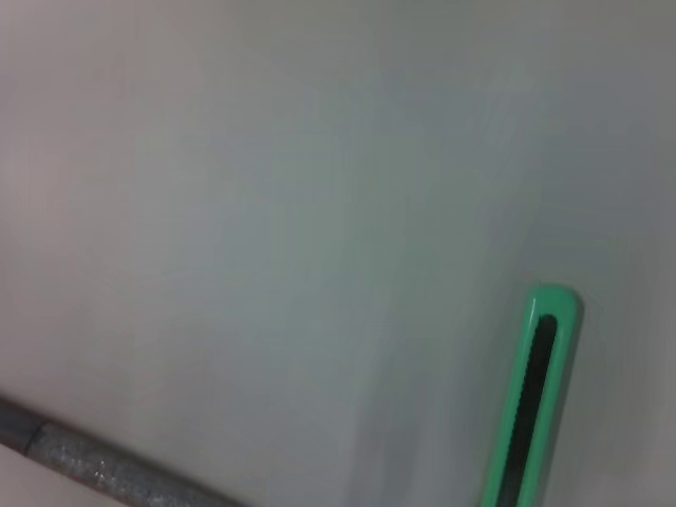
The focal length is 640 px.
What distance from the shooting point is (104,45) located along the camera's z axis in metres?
0.227

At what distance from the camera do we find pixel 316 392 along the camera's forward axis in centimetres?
22.7

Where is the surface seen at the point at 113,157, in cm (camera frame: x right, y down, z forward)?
(-7.7, -3.5, 22.9)

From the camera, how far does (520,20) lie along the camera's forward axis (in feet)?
0.690

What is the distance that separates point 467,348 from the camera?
0.220 metres

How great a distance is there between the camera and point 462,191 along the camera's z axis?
216 mm

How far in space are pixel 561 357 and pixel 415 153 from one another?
0.268 ft

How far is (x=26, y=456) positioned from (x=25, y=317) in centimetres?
4.9

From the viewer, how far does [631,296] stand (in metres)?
0.212

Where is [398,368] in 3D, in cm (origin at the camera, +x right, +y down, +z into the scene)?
(2.4, 3.9, 22.3)

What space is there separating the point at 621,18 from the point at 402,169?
8.3 centimetres

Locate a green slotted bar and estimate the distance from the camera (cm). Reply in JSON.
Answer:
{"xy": [533, 412], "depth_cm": 21.0}

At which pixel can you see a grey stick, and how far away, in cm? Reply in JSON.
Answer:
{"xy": [95, 459], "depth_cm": 22.6}

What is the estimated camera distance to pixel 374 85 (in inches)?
8.55

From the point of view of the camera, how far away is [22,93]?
23.2 centimetres

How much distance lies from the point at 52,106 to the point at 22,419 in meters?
0.111
